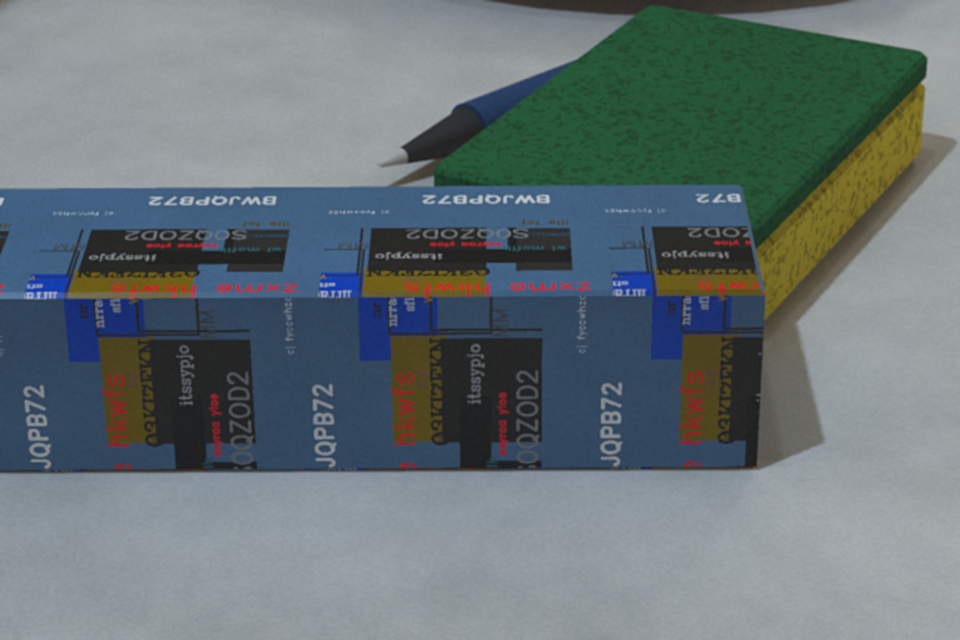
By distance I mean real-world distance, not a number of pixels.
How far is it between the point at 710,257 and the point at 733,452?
35mm

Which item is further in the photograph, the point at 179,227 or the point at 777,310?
the point at 777,310

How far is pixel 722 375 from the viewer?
1.442 feet

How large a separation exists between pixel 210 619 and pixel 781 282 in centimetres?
14.8

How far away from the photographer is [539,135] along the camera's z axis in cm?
51.9

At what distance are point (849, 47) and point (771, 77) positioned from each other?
26 millimetres

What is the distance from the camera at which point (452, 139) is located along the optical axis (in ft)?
1.841

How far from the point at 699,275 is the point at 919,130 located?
0.143 meters

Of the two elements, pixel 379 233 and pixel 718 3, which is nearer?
pixel 379 233

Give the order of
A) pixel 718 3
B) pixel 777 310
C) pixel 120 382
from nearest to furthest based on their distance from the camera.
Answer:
pixel 120 382
pixel 777 310
pixel 718 3

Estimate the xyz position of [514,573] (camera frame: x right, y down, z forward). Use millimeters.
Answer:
(6, 42, 419)

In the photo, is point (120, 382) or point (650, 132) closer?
point (120, 382)

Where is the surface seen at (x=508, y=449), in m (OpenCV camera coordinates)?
(0.005, 0.023, 0.446)

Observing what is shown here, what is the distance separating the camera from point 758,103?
0.533 m

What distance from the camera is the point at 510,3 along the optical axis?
66.0 cm

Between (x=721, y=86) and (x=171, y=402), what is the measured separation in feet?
0.520

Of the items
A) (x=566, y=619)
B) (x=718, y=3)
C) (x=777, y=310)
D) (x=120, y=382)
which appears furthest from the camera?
(x=718, y=3)

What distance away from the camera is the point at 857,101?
0.534 m

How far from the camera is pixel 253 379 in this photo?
440mm

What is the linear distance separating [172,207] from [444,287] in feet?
0.198

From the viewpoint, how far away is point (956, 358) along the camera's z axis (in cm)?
48.5

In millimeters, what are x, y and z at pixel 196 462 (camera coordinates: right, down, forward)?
(-50, 25, 448)

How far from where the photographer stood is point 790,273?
503 millimetres
